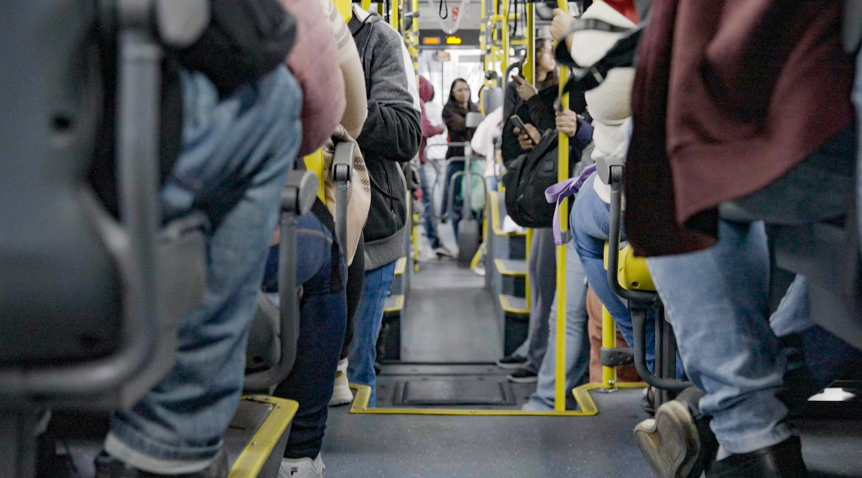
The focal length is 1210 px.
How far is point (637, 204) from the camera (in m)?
2.84
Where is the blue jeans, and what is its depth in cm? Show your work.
Pixel: (236, 256)
Endpoints: (171, 469), (264, 76)
Size in the image = sqrt((264 - 171)^2 + (469 - 76)^2) = 404 px
Physical size: about 93.1 cm
Depth = focal length * physical size / size in the image = 1210 * 93.1 / 404 = 278.8 cm
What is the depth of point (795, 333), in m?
2.99
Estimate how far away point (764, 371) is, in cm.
289.0
